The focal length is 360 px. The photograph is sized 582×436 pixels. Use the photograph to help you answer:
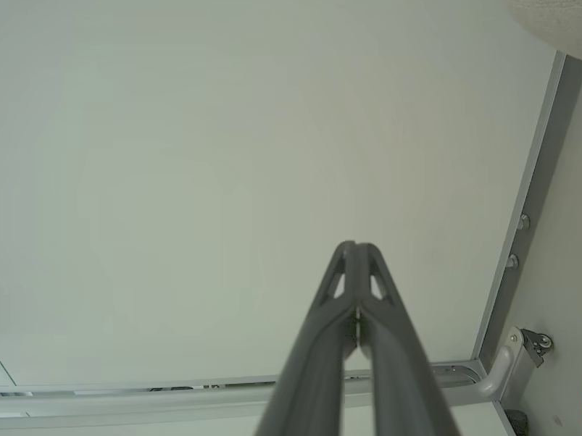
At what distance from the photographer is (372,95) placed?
1.963 feet

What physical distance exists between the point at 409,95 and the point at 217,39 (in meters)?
0.326

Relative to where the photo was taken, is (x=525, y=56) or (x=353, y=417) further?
(x=353, y=417)

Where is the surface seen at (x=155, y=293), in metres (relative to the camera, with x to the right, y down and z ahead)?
(-0.290, 0.165, 0.816)

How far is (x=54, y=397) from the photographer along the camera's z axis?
0.920 metres

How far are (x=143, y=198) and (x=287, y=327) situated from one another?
1.383 ft

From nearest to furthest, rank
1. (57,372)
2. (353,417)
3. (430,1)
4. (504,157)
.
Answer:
(430,1) → (504,157) → (353,417) → (57,372)

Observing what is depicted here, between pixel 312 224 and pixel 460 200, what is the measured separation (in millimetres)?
303

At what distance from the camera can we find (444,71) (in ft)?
1.867

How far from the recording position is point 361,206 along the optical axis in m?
0.695

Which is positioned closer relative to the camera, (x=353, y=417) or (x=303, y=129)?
(x=303, y=129)

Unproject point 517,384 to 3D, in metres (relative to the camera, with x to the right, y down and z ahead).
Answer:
(0.552, 0.411, 0.785)

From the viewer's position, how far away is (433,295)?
2.602 feet

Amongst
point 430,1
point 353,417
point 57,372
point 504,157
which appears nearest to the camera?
point 430,1

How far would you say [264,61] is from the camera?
58.9 centimetres

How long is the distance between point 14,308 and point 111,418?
32.3cm

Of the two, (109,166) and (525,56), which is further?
(109,166)

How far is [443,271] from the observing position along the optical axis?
2.493 feet

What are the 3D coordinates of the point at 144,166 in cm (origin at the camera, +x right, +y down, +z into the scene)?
(-25.9, -9.3, 67.9)

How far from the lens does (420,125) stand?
0.615 meters

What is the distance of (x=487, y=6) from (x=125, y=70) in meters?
0.587

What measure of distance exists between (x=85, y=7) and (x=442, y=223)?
714 mm

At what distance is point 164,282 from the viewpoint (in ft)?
2.620
